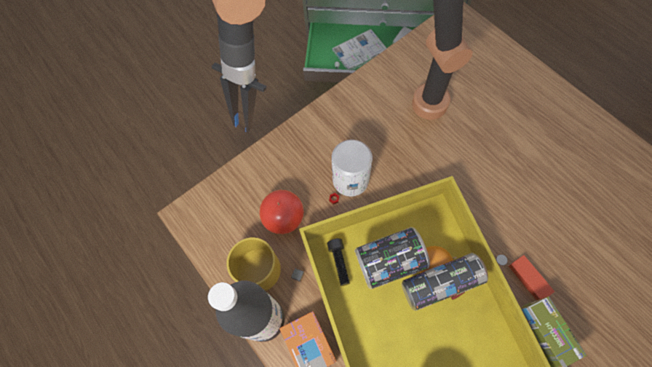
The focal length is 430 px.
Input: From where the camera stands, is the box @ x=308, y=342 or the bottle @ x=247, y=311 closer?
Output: The bottle.
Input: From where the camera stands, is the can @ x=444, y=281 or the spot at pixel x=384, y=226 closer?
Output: The can @ x=444, y=281.
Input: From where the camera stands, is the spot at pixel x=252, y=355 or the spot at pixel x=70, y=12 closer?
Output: The spot at pixel x=252, y=355.
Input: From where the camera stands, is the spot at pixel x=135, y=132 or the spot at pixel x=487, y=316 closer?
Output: The spot at pixel x=487, y=316.
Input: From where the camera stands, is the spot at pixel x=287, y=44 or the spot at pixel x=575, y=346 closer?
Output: The spot at pixel x=575, y=346.
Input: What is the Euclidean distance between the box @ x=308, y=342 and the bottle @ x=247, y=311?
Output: 19.3 centimeters.
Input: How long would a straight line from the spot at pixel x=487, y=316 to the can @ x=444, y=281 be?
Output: 14.9 centimeters.
